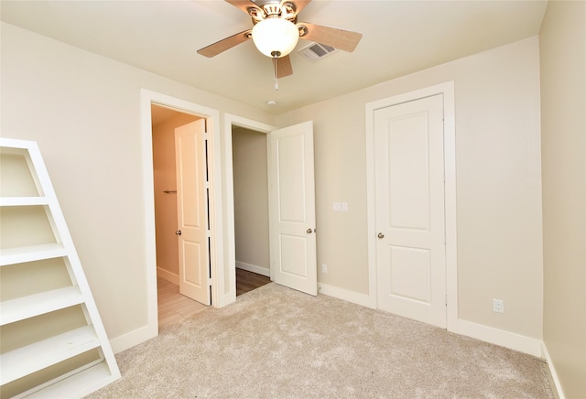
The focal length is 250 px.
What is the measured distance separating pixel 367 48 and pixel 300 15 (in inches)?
27.6

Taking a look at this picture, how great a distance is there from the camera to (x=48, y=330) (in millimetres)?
1780

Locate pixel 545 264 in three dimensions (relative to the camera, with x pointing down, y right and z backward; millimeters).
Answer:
(497, 1915, -1895)

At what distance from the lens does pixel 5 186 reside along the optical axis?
164 centimetres

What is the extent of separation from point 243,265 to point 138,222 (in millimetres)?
2515

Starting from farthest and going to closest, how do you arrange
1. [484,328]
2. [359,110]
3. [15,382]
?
[359,110]
[484,328]
[15,382]

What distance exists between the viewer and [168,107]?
2.55m

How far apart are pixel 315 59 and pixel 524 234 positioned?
2260mm

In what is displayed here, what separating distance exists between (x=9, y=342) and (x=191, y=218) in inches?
69.9

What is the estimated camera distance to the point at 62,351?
160 centimetres

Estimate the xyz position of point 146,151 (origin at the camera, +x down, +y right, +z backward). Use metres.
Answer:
(-0.45, -1.37, -2.33)

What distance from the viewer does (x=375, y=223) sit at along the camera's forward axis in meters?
2.83

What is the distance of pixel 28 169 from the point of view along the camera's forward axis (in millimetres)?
1733

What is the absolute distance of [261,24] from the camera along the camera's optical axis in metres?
1.34

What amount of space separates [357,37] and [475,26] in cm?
107

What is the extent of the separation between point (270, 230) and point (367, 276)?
1538 mm

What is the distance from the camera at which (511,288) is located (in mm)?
2082

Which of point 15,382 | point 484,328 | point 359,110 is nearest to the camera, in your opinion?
point 15,382

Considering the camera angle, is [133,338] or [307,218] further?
[307,218]

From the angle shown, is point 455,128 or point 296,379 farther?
point 455,128

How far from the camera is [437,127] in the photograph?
239 centimetres

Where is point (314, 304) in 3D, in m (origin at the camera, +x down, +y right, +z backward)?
(1.25, 0.26, -2.98)

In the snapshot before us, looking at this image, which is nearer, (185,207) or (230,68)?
(230,68)
